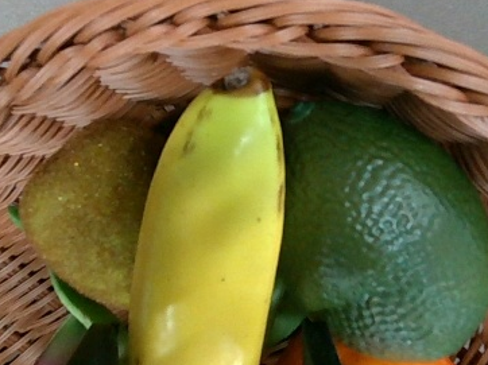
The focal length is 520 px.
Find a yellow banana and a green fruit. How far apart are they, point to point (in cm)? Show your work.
Yellow banana: at (210, 226), depth ≈ 12.3 cm
Green fruit: at (388, 257), depth ≈ 13.5 cm
Gap in the image plane ≈ 4.6 cm
Depth gap = 13.5 - 12.3 = 1.2 cm
Distance = √(gap in the image plane² + depth gap²) = √(4.6² + 1.2²) = 4.8 cm
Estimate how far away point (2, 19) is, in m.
0.189
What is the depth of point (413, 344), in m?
0.145
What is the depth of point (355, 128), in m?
0.139
